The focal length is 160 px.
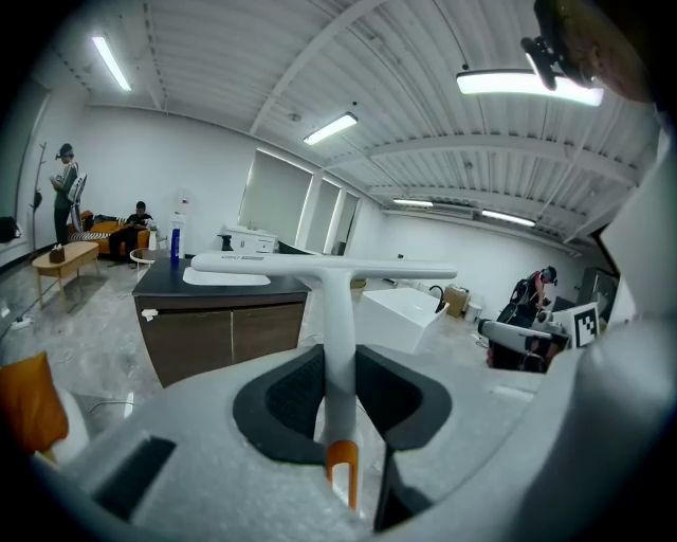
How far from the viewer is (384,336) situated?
5.129 feet

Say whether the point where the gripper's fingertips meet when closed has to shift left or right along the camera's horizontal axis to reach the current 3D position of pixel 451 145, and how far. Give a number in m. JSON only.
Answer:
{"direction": "right", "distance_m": 1.533}

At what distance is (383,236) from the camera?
624.9cm

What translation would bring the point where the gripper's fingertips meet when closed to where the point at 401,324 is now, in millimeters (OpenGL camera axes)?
(585, -498, -1326)

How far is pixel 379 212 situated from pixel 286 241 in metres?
3.788

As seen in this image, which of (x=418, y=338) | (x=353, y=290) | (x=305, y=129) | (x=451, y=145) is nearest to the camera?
(x=418, y=338)

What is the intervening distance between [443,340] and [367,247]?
4285 mm

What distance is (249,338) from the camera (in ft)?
2.360

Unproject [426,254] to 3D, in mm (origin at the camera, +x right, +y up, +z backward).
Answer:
(2944, 434, -5017)

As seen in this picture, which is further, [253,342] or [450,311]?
[450,311]

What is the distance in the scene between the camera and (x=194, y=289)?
523 millimetres

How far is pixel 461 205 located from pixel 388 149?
9.163ft

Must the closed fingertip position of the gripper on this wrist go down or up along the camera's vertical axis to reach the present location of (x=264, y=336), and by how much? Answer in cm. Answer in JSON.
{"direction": "down", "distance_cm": 31.8}

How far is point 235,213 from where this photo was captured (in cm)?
296.6

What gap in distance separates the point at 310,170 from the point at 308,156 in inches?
20.08

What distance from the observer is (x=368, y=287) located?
14.260 feet

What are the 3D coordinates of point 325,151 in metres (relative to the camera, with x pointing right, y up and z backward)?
(-0.338, 2.670, -3.212)

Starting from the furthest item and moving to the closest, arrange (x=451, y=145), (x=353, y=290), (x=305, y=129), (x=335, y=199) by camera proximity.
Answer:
(x=335, y=199)
(x=353, y=290)
(x=305, y=129)
(x=451, y=145)

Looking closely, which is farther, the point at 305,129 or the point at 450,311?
the point at 450,311

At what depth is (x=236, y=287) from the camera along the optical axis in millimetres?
658

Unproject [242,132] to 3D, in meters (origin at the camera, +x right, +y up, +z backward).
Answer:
(-2.019, 2.803, -2.422)

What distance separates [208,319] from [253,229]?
3287 millimetres

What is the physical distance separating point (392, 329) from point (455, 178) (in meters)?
3.273

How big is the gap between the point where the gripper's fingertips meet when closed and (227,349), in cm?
86.6

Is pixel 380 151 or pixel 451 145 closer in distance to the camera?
pixel 451 145

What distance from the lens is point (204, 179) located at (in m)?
2.310

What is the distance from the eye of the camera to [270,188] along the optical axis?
332.8 centimetres
